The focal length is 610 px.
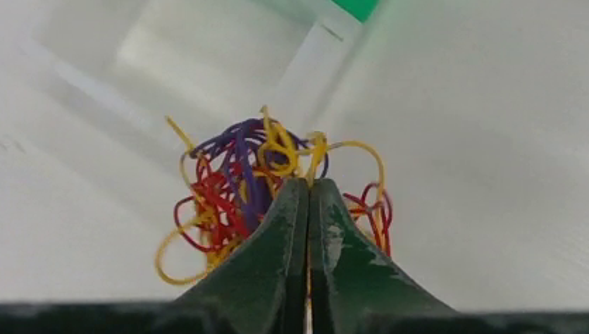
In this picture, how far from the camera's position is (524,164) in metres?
0.352

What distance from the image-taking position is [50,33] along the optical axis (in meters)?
0.389

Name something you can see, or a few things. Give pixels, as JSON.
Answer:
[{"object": "cables", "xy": [254, 181]}]

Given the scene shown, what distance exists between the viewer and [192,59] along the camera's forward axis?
16.90 inches

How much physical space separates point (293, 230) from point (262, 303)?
0.097ft

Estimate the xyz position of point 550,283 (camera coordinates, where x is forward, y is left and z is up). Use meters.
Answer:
(0.340, -0.143, -0.065)

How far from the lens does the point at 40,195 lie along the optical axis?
1.499 feet

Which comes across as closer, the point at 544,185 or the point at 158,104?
the point at 544,185

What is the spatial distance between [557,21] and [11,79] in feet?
1.317

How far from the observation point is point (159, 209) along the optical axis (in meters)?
0.424

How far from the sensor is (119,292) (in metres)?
0.426

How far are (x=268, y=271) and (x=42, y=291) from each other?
1.315ft

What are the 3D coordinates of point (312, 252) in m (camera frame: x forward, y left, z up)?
(0.099, -0.003, -0.014)

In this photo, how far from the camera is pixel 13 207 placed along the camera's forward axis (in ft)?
1.520

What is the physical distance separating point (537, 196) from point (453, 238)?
0.178ft

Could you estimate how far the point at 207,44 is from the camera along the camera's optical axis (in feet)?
1.401

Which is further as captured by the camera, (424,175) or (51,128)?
(51,128)

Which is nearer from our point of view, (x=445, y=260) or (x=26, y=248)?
(x=445, y=260)
